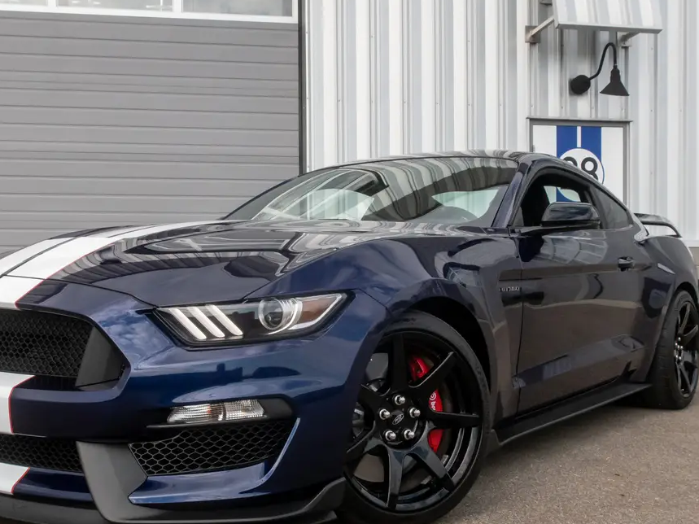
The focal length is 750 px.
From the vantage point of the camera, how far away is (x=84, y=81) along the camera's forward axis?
6.35m

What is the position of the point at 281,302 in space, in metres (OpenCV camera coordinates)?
(-0.19, 0.11, 2.03)

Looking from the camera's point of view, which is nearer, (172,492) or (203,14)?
(172,492)

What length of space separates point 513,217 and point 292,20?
443 cm

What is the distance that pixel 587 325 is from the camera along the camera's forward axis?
3331 mm

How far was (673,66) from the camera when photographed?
24.4ft

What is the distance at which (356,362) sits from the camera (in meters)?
2.08

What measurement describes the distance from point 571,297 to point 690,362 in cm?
171

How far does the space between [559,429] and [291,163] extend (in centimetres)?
374

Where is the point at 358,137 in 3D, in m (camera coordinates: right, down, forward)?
(0.08, -1.13, 6.76)

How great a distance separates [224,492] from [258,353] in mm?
364

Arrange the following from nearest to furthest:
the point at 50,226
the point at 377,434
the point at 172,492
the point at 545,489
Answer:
1. the point at 172,492
2. the point at 377,434
3. the point at 545,489
4. the point at 50,226

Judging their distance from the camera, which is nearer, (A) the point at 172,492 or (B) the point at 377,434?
(A) the point at 172,492

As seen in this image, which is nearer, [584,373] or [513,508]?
[513,508]

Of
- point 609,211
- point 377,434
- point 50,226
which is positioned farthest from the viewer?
point 50,226

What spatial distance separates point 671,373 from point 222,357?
3.11 m

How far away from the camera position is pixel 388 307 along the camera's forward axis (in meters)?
2.22

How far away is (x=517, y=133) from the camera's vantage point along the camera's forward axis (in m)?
7.08

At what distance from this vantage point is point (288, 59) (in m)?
6.78

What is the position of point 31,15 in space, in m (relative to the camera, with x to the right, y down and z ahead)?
(-2.72, -2.11, 6.26)

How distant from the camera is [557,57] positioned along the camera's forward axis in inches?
281

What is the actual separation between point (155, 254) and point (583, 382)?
2.03 m

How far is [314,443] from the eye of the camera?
78.8 inches
